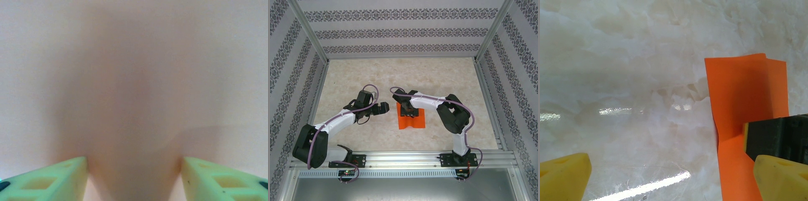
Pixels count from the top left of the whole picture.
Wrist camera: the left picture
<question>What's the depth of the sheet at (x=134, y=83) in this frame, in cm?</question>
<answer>8.3 centimetres</answer>
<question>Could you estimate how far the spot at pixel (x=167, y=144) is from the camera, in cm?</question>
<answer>9.4 centimetres</answer>
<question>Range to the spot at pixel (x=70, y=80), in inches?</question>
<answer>3.2 inches</answer>
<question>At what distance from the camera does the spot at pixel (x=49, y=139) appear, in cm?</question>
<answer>9.0 centimetres</answer>
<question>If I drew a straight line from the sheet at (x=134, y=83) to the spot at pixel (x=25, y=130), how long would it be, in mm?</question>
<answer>63 millimetres</answer>
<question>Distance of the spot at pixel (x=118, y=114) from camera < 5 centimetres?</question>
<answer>No</answer>
